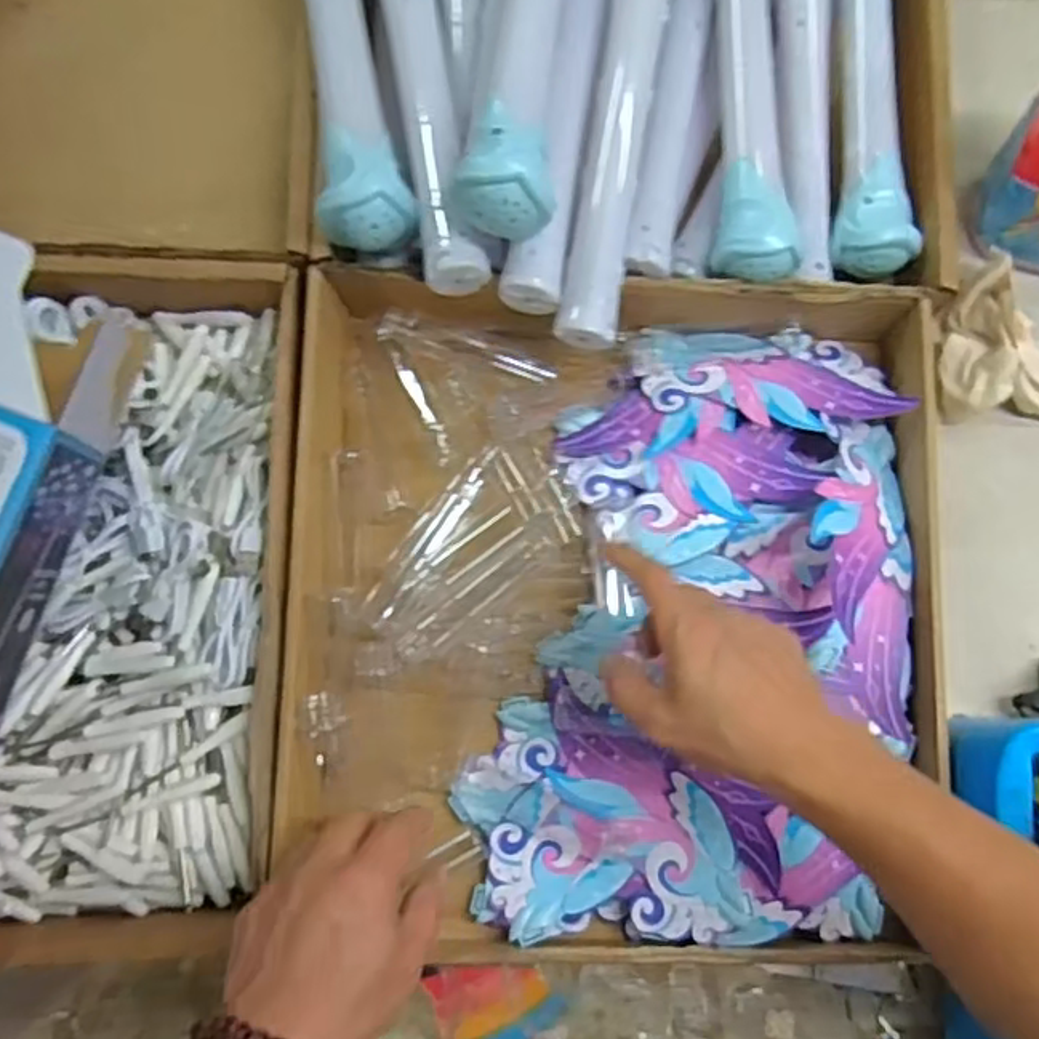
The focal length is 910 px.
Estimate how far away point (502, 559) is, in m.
0.496
